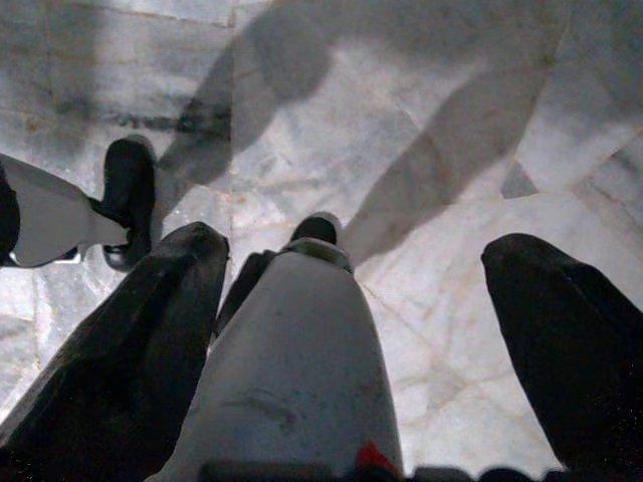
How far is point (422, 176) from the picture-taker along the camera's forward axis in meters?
0.606

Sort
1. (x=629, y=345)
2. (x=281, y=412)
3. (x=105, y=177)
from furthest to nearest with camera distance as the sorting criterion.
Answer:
(x=105, y=177)
(x=281, y=412)
(x=629, y=345)

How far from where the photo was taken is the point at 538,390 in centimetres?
8.2

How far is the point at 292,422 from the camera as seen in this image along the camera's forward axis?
0.334ft

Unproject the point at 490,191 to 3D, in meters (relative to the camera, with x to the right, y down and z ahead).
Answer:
(0.256, -0.069, 0.612)

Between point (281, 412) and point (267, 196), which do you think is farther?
point (267, 196)

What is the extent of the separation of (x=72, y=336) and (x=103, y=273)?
25.11 inches

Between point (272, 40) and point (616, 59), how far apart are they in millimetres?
489

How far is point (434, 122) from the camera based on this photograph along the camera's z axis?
591mm

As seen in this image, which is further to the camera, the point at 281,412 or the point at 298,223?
the point at 298,223

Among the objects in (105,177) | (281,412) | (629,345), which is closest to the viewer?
(629,345)

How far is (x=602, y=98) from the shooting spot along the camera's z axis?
585 millimetres

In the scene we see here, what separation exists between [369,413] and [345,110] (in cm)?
53.0

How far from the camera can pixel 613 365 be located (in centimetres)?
6.3

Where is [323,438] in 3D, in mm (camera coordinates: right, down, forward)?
(1, 50, 102)

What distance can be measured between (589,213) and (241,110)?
54.5 centimetres

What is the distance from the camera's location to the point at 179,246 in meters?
0.086

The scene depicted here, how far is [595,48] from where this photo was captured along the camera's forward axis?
574mm

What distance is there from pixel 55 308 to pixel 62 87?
331 millimetres

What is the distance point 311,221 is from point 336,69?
22.0cm

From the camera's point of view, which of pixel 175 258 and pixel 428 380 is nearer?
pixel 175 258

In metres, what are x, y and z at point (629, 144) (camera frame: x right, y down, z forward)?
(0.455, -0.137, 0.597)

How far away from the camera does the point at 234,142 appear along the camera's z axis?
0.598 metres
